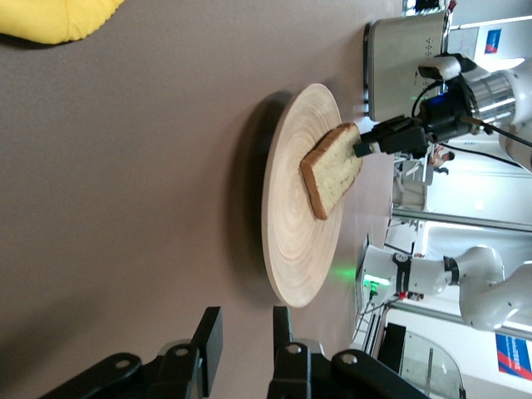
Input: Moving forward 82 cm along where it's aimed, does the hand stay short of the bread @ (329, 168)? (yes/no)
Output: no
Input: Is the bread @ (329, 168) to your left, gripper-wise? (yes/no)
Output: no
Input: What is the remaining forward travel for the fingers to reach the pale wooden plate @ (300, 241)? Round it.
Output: Still 33 cm.
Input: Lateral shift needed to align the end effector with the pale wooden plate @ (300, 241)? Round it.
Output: 6 cm right or so.
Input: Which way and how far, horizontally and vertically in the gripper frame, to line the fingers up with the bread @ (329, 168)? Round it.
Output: Go 10 cm right and 9 cm up.
